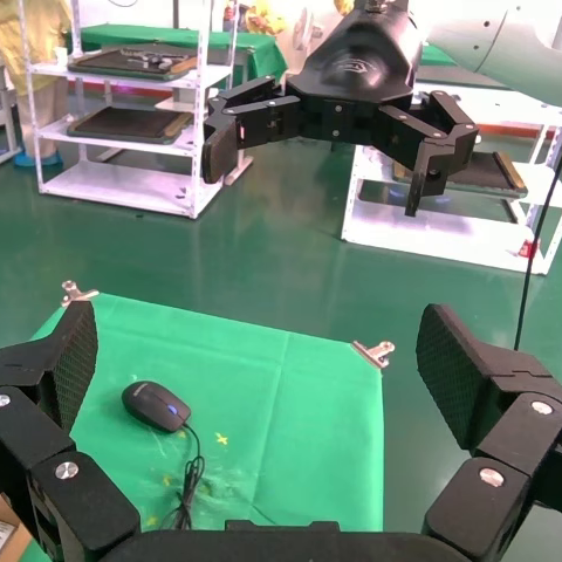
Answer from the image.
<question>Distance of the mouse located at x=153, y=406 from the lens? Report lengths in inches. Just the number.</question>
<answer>28</answer>
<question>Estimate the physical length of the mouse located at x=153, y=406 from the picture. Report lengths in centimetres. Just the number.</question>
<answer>10</answer>
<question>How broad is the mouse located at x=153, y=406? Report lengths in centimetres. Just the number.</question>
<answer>6</answer>
